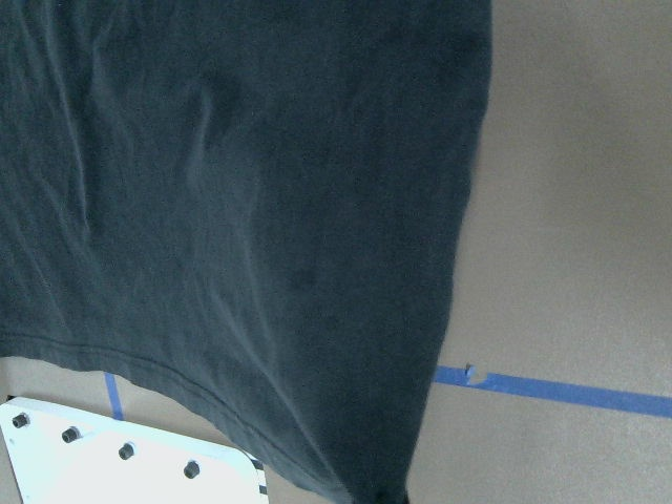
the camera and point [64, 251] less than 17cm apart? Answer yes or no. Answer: No
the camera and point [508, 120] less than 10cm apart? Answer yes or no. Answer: No
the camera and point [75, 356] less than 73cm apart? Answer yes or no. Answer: Yes
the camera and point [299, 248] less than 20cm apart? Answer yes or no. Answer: No
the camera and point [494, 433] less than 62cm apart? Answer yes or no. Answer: Yes
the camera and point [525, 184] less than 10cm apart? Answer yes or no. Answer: No
